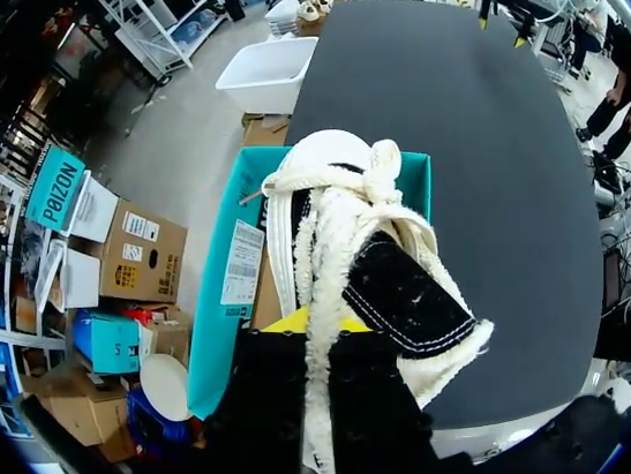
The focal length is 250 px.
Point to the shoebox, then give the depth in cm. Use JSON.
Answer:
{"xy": [215, 296], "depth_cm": 26.5}

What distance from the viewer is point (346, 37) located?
50.0cm

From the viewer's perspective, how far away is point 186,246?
139.1 centimetres

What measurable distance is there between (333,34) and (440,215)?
59.2 centimetres

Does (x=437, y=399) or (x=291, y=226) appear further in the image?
(x=437, y=399)

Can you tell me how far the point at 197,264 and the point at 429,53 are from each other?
147.6 cm

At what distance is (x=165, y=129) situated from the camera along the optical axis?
5.961ft

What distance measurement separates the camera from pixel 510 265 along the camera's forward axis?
29.0 centimetres

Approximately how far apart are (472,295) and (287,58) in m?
1.108

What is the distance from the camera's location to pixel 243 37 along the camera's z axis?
1983mm

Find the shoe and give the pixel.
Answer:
(345, 220)

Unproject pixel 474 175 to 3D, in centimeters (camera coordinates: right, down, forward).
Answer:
(26.8, -9.9, 33.8)

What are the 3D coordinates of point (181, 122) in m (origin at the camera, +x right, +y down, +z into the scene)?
(-1.202, -0.996, 1.761)

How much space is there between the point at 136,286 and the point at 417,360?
4.507 feet

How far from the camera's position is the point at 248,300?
1.090 feet

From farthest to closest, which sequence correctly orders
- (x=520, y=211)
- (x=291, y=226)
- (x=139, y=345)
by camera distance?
1. (x=139, y=345)
2. (x=520, y=211)
3. (x=291, y=226)

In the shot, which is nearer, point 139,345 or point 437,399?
point 437,399

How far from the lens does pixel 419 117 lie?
1.274 feet

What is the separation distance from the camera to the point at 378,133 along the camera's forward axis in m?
0.401
